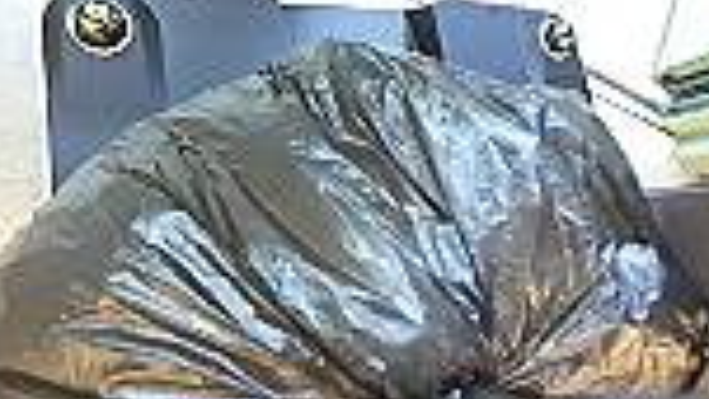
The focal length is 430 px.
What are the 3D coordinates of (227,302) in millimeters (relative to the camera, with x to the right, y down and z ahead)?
(-36, 29, 119)

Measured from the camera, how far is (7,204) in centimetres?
60.8

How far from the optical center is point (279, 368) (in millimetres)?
114

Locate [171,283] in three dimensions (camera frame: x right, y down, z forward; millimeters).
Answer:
(-53, 24, 121)

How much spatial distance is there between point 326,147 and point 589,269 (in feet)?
0.29

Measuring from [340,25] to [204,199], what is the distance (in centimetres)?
43.4

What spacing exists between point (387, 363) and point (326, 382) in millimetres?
17

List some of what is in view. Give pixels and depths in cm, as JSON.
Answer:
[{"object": "trash bag", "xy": [345, 232], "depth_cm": 12.3}]

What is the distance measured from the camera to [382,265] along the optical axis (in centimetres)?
11.8

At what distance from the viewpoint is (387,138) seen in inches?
5.39

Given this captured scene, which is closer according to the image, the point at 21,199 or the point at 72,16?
the point at 72,16

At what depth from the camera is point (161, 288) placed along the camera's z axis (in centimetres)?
12.0

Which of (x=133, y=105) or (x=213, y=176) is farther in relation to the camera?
(x=133, y=105)

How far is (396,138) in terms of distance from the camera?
0.14 meters

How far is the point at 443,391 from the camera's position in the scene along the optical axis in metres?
0.11

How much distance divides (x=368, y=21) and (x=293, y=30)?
10.1 centimetres

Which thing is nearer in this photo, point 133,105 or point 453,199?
point 453,199

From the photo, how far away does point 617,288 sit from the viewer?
0.437ft
